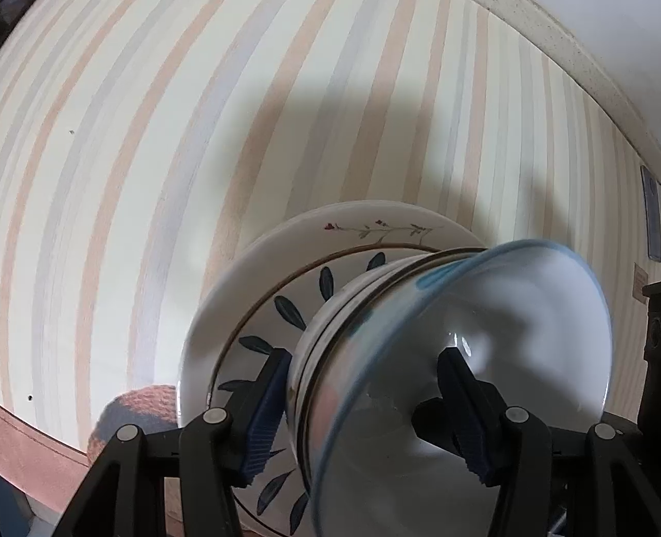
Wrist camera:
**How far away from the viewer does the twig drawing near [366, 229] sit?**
The camera sees the twig drawing near [366, 229] at a depth of 145 millimeters.

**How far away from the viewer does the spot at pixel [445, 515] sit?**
The camera sees the spot at pixel [445, 515] at a depth of 95 millimeters.

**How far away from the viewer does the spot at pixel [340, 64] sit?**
The camera sees the spot at pixel [340, 64] at a depth of 179 millimeters.

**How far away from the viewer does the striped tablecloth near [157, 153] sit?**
The camera sees the striped tablecloth near [157, 153] at a depth of 153 millimeters.

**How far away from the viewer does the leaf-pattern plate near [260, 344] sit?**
The camera sees the leaf-pattern plate near [260, 344] at a depth of 130 millimeters.

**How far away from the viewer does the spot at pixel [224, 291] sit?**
The camera sees the spot at pixel [224, 291] at a depth of 129 millimeters.

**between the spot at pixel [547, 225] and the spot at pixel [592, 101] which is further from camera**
Between the spot at pixel [547, 225] and the spot at pixel [592, 101], the one lying at greater depth is the spot at pixel [592, 101].

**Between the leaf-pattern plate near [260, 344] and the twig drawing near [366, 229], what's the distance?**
The distance from the leaf-pattern plate near [260, 344] to the twig drawing near [366, 229] is 70 millimeters.

